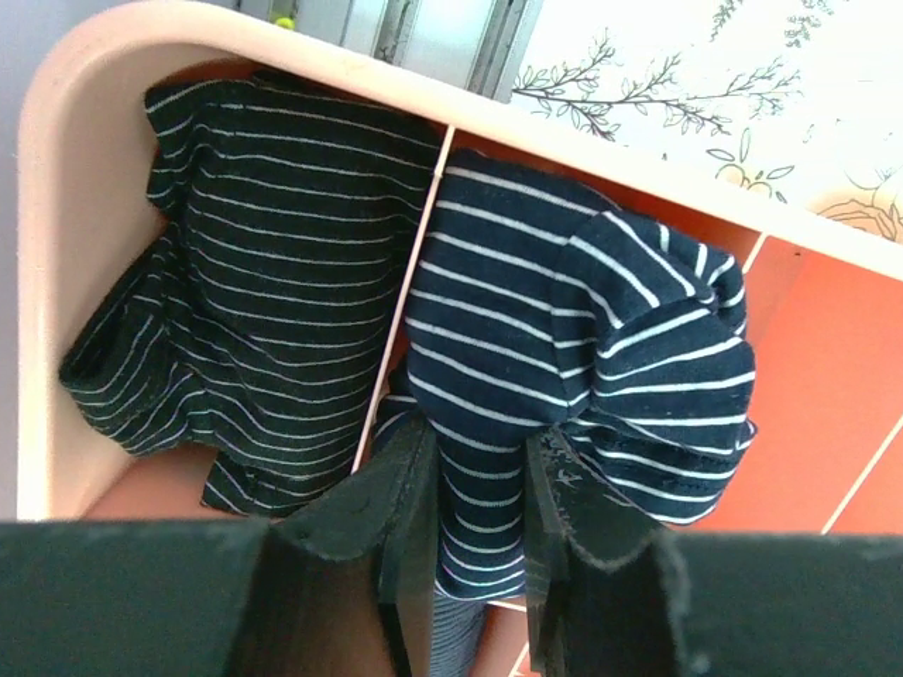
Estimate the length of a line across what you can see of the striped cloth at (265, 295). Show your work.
Actual size ≈ 5.5 cm
Opposite edges: (140, 256), (386, 333)
Size in pixels = sqrt((386 - 140)^2 + (333 - 256)^2) = 258 px
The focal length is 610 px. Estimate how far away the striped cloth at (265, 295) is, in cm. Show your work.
Distance = focal length * actual size / size in pixels = 610 * 5.5 / 258 = 13.0 cm
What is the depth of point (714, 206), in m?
0.109
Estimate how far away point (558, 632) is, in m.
0.066
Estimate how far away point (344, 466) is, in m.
0.152
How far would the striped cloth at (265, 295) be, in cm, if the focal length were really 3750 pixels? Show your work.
Distance = focal length * actual size / size in pixels = 3750 * 5.5 / 258 = 79.9 cm
